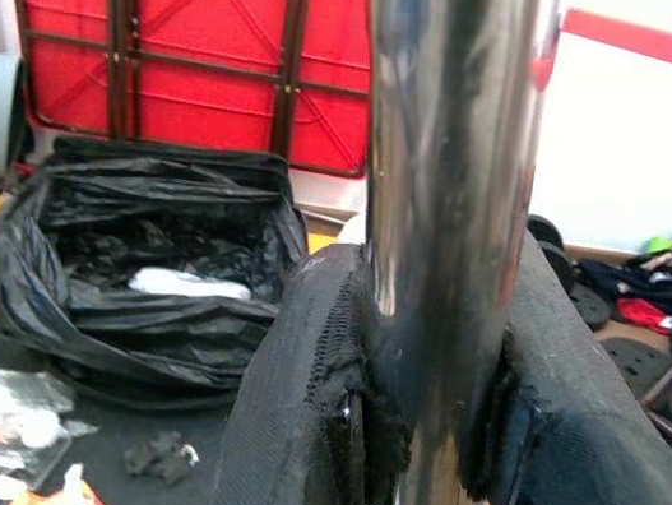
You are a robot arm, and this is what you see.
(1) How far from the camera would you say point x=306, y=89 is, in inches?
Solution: about 50.0 inches
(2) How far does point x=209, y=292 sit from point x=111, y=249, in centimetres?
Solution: about 25.2 centimetres
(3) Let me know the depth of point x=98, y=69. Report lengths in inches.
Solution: about 48.7 inches
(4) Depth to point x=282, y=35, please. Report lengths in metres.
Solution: about 1.192 metres
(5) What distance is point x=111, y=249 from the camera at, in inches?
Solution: about 38.9 inches
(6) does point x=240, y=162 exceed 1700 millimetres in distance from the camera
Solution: nope
